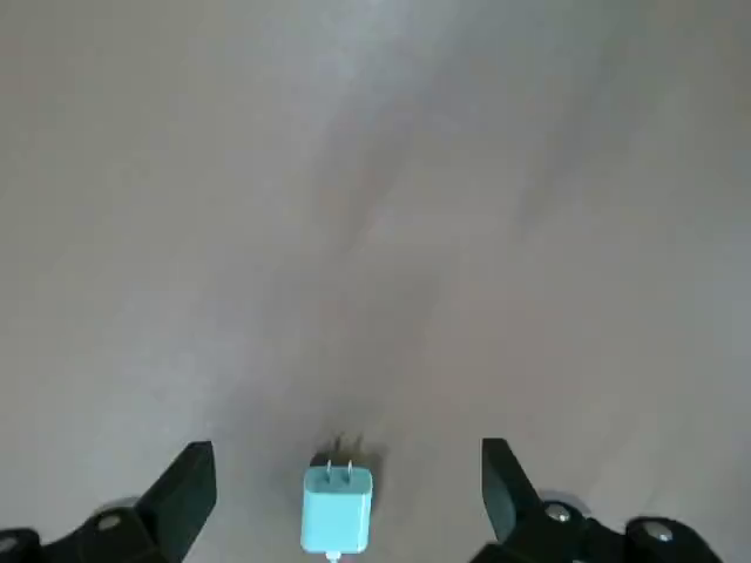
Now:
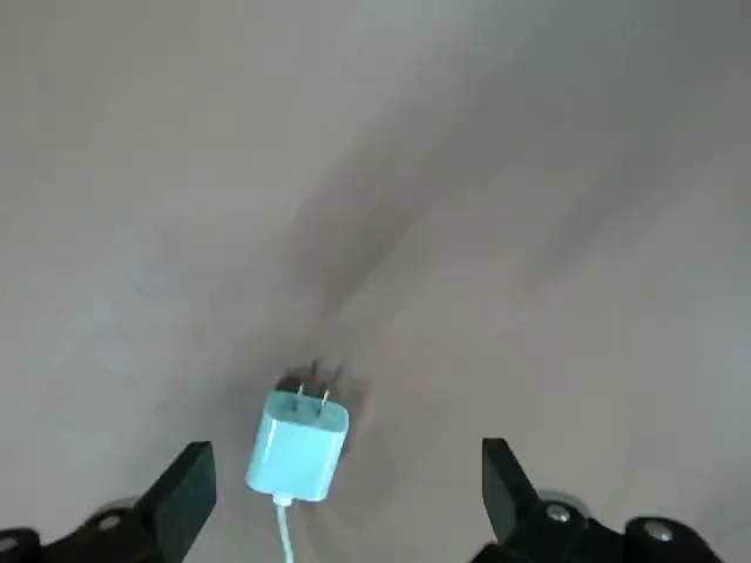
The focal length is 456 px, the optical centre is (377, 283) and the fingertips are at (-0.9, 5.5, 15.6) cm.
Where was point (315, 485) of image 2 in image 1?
[355, 539]
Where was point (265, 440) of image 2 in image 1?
[309, 510]
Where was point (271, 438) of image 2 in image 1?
[313, 508]
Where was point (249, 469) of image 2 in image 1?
[302, 536]
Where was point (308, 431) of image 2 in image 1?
[341, 496]
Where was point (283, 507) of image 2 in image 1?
[334, 559]
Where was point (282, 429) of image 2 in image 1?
[320, 499]
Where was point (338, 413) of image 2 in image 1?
[363, 476]
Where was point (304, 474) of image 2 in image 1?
[345, 532]
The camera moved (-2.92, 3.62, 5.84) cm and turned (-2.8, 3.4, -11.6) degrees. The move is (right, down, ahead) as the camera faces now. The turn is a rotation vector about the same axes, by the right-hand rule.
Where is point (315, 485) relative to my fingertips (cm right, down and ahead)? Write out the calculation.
Match in image 1: (355, 539)
Lens distortion: small
Corrected for the turn = (355, 539) rotated by (2.8, -3.4, 11.6) degrees = (281, 500)
Parallax in x = 281 - 315 = -34 px
Pixels from centre = 281 - 377 = -96 px
Depth = (focal length * move right - pixels from centre * move ahead) / parallax = (456 * (-2.92) - (-96) * 5.84) / (-34) = (-1331.52 - (-560.64)) / (-34) = -770.88 / (-34) = 22.7 cm
Right of the camera = (x - centre x) * depth / focal length = (315 - 377) * 22.7 / 456 = -3.1 cm
Down from the camera = (y - centre y) * depth / focal length = (485 - 283) * 22.7 / 456 = 10.1 cm
From the fingertips = (right, down, depth) - fingertips = (-3.1, 10.1, 22.7) - (-0.9, 5.5, 15.6) = (-2.2, 4.6, 7.1) cm
If I closed now, would that point be between the fingertips? no
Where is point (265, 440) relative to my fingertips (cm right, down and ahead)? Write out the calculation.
Match in image 1: (309, 510)
Lens distortion: small, but the point shifts too little to triangulate reliably
Depth: about 21.7 cm
Right of the camera = (x - centre x) * depth / focal length = (265 - 377) * 21.7 / 456 = -5.3 cm
Down from the camera = (y - centre y) * depth / focal length = (440 - 283) * 21.7 / 456 = 7.5 cm
From the fingertips = (right, down, depth) - fingertips = (-5.3, 7.5, 21.7) - (-0.9, 5.5, 15.6) = (-4.4, 2.0, 6.1) cm
If I closed now, would that point be between the fingertips? no
